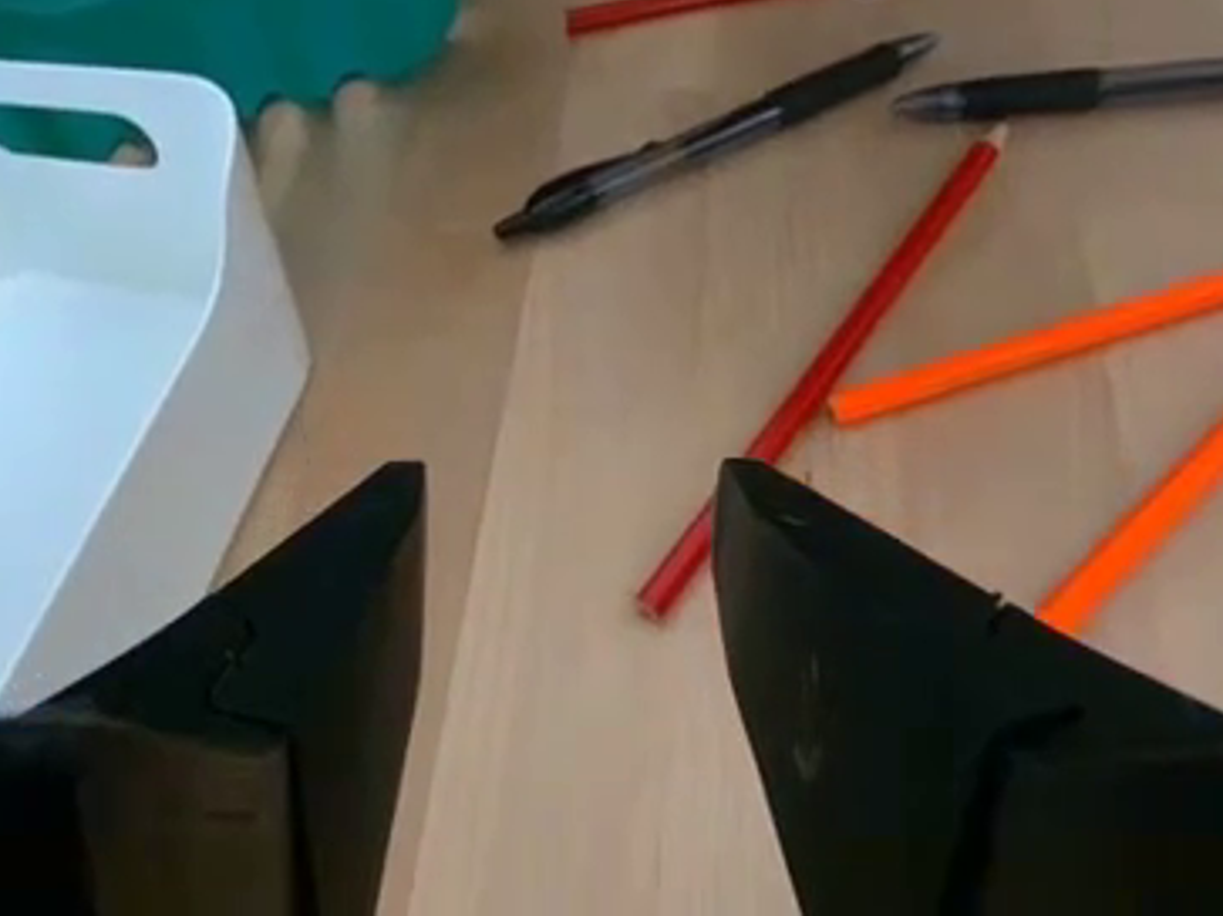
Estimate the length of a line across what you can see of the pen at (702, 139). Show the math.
Physical size: about 14.5 cm
Edges: (494, 232), (935, 37)
Size in pixels = sqrt((935 - 494)^2 + (232 - 37)^2) = 482 px
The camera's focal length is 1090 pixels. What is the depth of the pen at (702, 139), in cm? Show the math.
Distance from the camera = focal length * physical size / size in pixels = 1090 * 14.5 / 482 = 32.8 cm
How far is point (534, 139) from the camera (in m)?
0.33
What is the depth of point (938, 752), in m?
0.07
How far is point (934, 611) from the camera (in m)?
0.07
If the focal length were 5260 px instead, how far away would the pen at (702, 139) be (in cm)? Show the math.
Distance from the camera = focal length * physical size / size in pixels = 5260 * 14.5 / 482 = 158.2 cm
